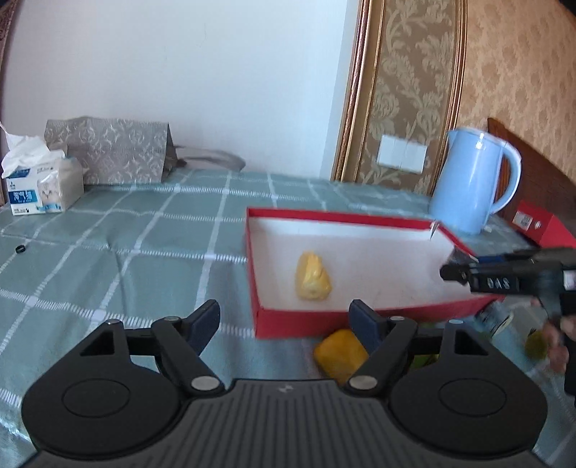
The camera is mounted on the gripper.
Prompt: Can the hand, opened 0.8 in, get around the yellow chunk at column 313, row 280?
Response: no

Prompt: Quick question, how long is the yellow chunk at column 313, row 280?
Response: 4.4 cm

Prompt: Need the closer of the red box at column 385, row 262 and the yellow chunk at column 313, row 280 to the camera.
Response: the yellow chunk

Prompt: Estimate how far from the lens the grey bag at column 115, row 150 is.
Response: 42.4 cm

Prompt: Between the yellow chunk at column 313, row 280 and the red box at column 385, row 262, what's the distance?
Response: 14.3 cm

